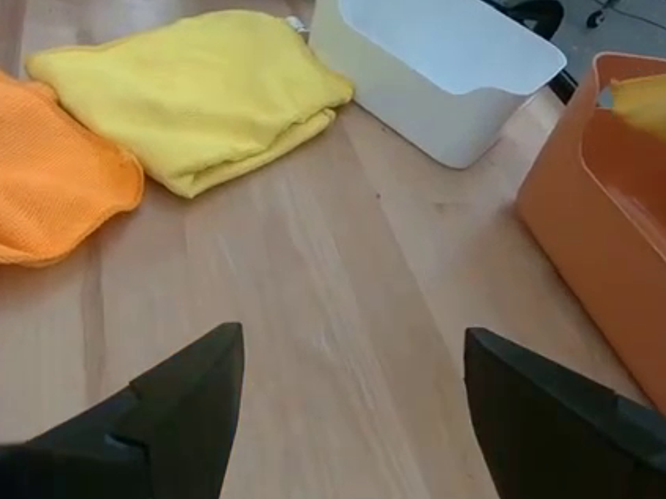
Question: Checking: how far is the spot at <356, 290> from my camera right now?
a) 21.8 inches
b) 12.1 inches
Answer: b)

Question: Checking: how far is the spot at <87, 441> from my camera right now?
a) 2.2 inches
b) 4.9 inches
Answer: a)

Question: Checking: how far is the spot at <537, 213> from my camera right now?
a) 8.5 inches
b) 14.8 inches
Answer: b)

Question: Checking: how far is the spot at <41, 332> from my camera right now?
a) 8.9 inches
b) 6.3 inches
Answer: a)

